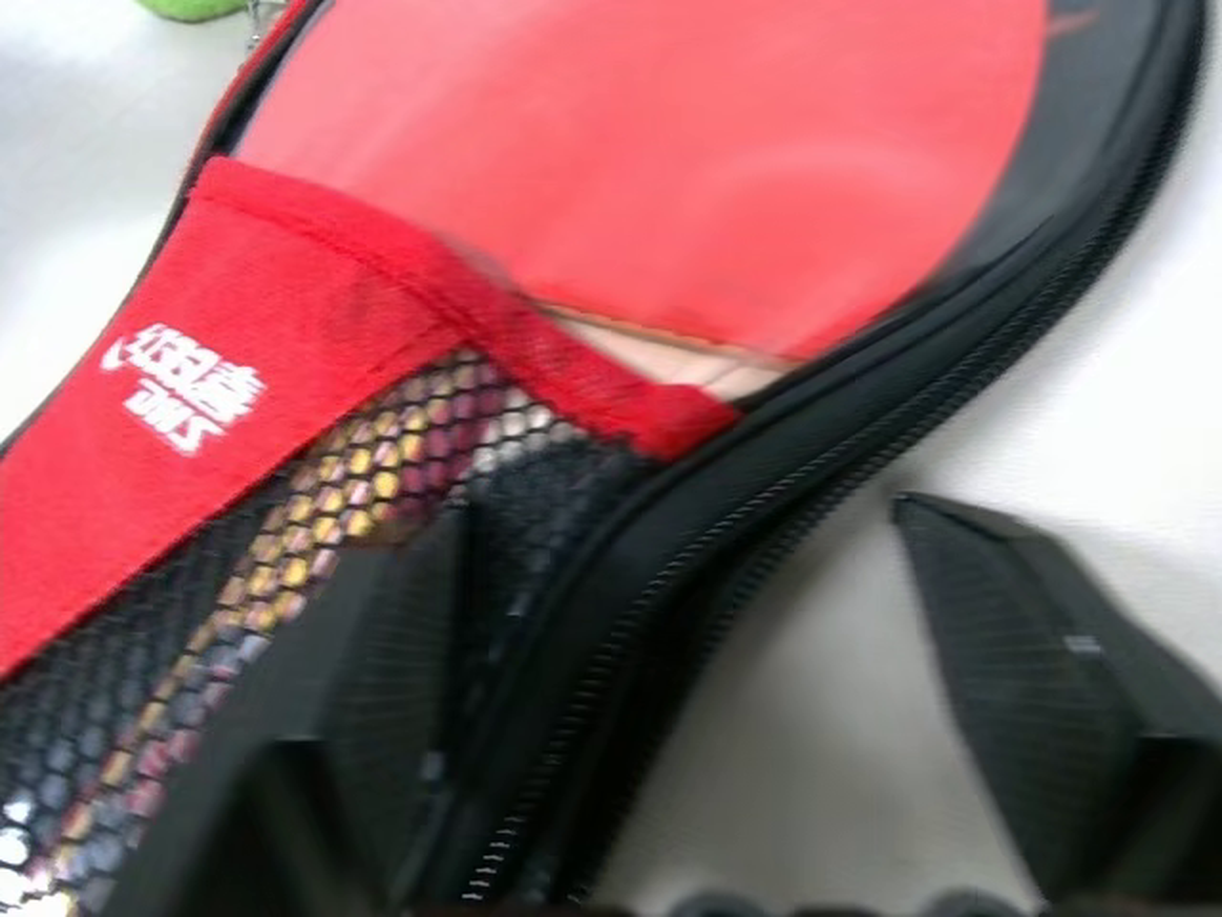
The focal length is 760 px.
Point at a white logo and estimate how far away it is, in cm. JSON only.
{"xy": [193, 392], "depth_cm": 11.6}
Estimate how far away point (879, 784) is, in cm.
9.6
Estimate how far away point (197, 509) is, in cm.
10.7
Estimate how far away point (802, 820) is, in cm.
9.7
